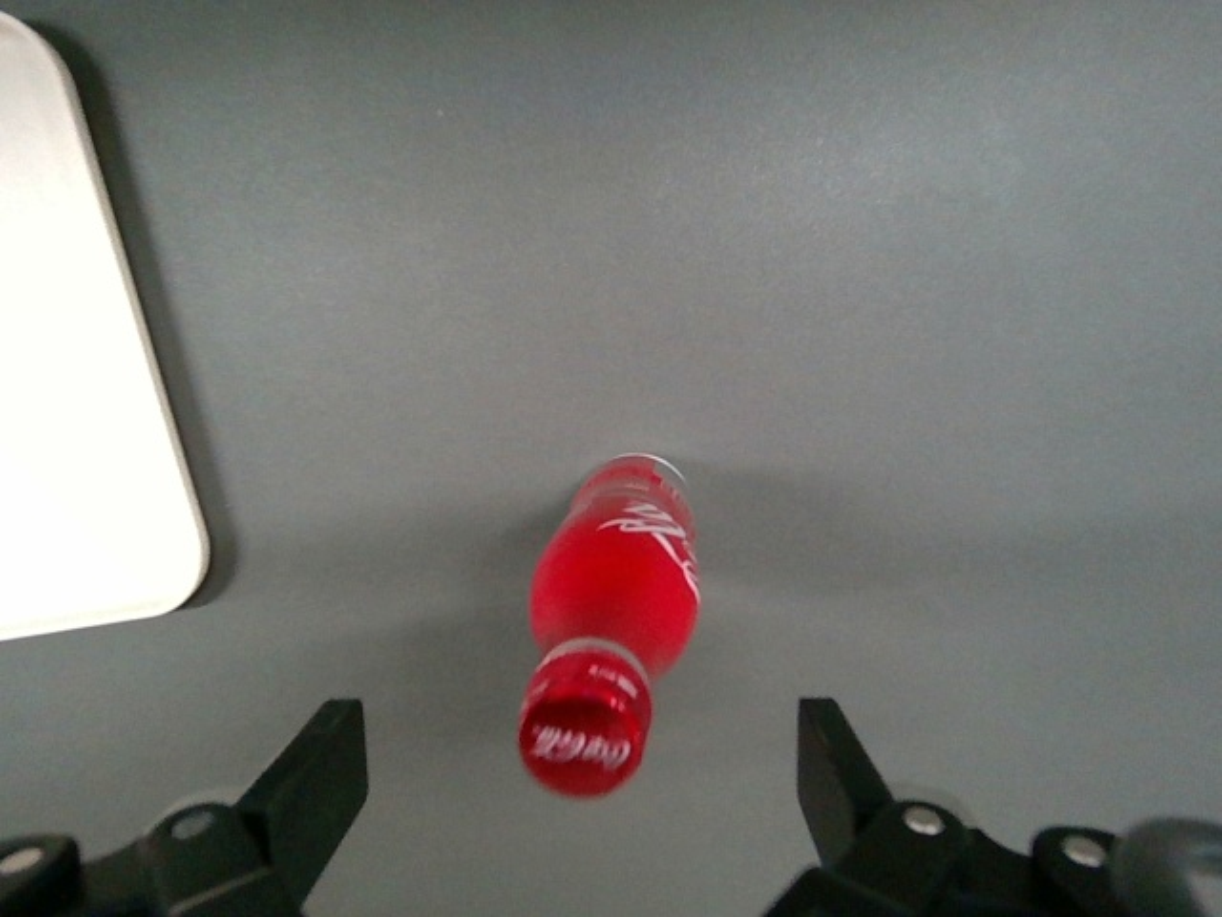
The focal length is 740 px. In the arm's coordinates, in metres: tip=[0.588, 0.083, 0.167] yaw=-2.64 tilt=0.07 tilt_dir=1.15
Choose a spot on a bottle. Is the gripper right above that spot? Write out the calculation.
Bottle: pixel (615, 575)
Where the gripper would land: (573, 712)
Gap right in the image ≈ 0.007 m
Gap up in the image ≈ 0.015 m
Image right, in the arm's axes = (cos(yaw), sin(yaw)) = (cos(-2.64), sin(-2.64)) = (-0.877, -0.481)
Image up, in the arm's axes = (-sin(yaw), cos(yaw)) = (0.481, -0.877)
Move = gap right · image right + gap up · image up = 0.007 · (-0.877, -0.481) + 0.015 · (0.481, -0.877) = (0.001, -0.017) m
New position = tip + move = (0.588, 0.083) + (0.001, -0.017) = (0.589, 0.066) m
Length of the move = √(0.001² + (-0.017)²) = 0.017 m
Lined up (within 0.02 m)? 0.017 < 0.02, so yes
